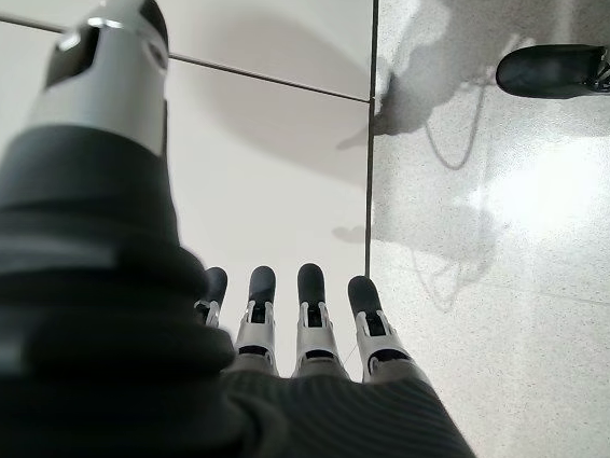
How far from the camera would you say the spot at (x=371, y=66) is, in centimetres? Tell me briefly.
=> I'd estimate 50.3 cm.
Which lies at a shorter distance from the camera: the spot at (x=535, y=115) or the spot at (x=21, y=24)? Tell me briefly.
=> I'd say the spot at (x=21, y=24).
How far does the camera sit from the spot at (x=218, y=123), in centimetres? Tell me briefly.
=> Estimated at 24.1 cm.
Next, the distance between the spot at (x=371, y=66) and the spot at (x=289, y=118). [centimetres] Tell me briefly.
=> roughly 25.0 cm
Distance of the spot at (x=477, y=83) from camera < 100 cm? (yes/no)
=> yes
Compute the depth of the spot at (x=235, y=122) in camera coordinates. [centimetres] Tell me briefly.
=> It's about 25.7 cm away.
